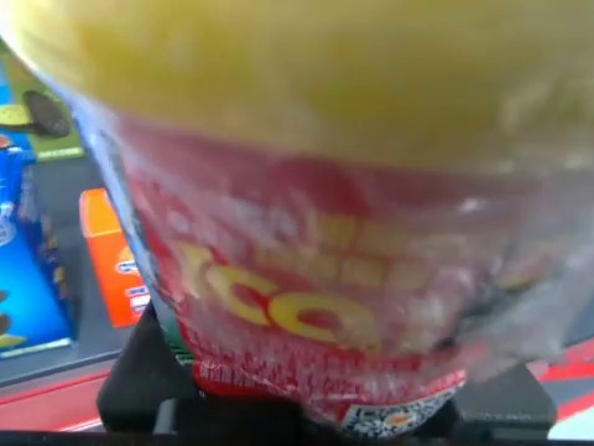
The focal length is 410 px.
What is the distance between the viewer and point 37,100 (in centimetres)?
26.4

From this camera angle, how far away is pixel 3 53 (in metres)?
0.24

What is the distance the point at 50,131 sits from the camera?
0.927ft

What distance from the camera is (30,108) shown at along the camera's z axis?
0.871 feet

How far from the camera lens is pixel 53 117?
27.7 centimetres
